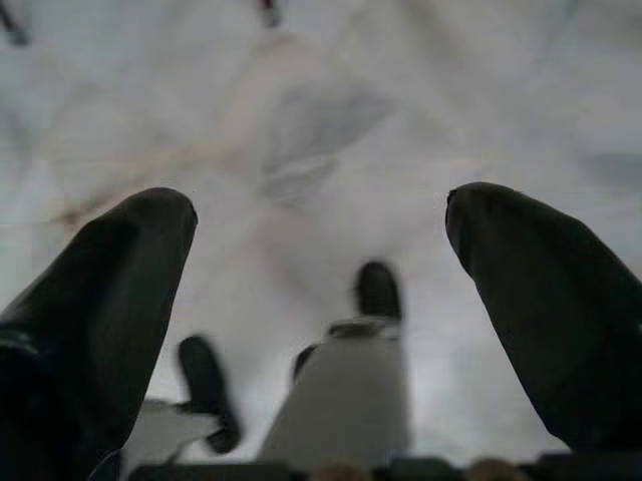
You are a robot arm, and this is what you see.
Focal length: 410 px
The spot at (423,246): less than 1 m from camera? yes
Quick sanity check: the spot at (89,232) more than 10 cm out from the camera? no
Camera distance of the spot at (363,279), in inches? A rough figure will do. Around 24 in.
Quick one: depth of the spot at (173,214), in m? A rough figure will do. It's about 0.09 m away.
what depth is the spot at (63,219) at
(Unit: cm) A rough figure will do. Somewhere near 73 cm.
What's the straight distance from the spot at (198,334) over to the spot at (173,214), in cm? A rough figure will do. About 61 cm.
